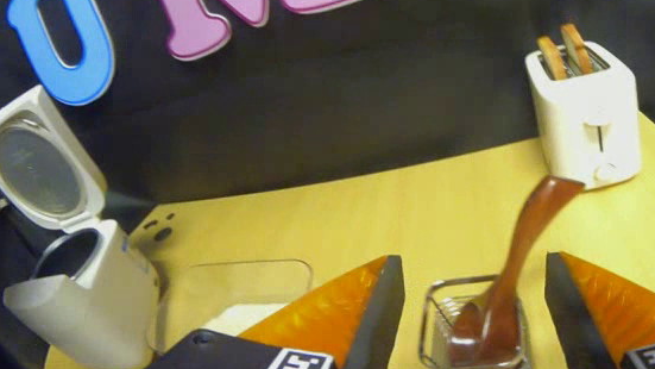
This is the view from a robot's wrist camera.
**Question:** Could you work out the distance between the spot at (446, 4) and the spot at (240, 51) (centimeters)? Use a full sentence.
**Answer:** Between the spot at (446, 4) and the spot at (240, 51), the distance is 31.2 centimeters.

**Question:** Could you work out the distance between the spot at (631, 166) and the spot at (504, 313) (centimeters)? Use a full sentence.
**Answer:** Between the spot at (631, 166) and the spot at (504, 313), the distance is 31.3 centimeters.

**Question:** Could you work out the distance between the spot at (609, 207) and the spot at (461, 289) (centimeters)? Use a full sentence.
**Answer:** Between the spot at (609, 207) and the spot at (461, 289), the distance is 24.3 centimeters.

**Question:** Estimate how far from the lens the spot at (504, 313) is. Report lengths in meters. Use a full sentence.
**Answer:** Relative to the camera, the spot at (504, 313) sits at a depth of 0.234 meters.

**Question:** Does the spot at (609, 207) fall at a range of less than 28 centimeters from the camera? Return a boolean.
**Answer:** False

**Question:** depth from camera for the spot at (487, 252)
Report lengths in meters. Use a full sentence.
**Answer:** The depth of the spot at (487, 252) is 0.420 meters.

